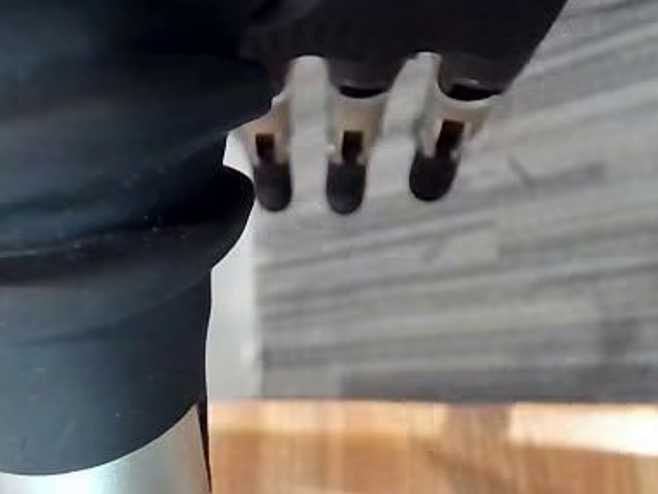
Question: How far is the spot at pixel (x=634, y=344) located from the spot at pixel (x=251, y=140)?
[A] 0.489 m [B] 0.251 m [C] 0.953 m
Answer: A

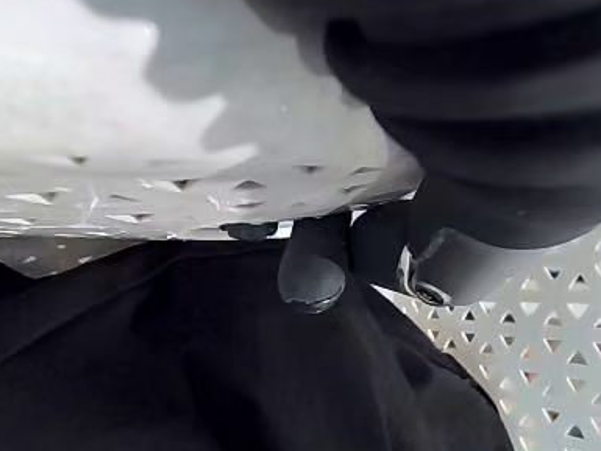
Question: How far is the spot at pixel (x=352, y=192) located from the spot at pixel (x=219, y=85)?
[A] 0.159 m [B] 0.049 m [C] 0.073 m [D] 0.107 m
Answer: B

